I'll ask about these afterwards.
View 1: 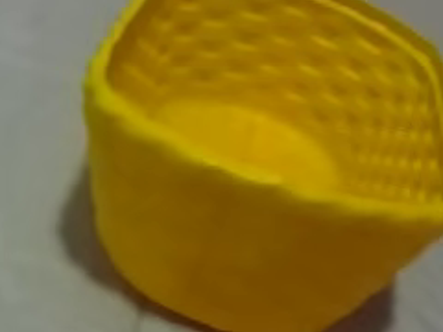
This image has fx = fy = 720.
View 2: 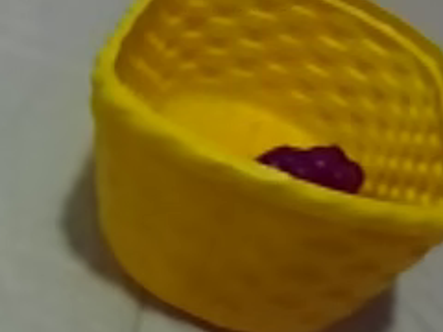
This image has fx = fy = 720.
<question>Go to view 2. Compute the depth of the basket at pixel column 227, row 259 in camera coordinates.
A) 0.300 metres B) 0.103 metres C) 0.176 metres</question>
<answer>A) 0.300 metres</answer>
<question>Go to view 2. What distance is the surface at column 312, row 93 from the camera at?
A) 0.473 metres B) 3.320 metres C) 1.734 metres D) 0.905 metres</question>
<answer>A) 0.473 metres</answer>
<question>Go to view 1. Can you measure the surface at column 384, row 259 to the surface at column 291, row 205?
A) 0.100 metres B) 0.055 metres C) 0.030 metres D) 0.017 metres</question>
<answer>B) 0.055 metres</answer>
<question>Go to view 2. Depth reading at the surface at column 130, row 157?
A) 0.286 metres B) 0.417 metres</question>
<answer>A) 0.286 metres</answer>
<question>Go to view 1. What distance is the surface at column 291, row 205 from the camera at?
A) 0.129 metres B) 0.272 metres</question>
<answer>B) 0.272 metres</answer>
